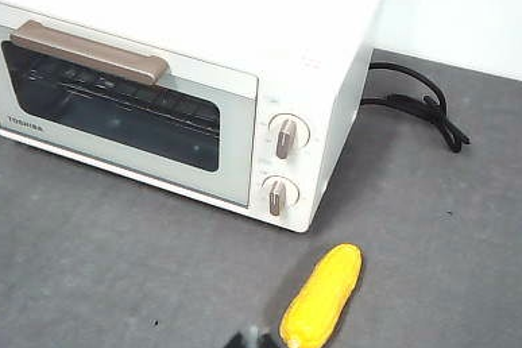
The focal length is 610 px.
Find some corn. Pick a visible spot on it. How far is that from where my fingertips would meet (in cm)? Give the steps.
Where the fingertips would meet: pixel (255, 347), depth ≈ 13.4 cm
Corn: pixel (309, 320), depth ≈ 53.2 cm
Forward = object depth − fingertip depth = 53.2 − 13.4 = 39.8 cm
Right of the fingertips ≈ 4.7 cm
Down from the fingertips ≈ 5.4 cm
Distance = √(forward² + right² + down²) = √(39.8² + 4.7² + 5.4²) = 40.4 cm
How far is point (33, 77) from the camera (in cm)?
59.8
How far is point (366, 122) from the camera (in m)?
0.777
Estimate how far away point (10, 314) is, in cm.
55.5
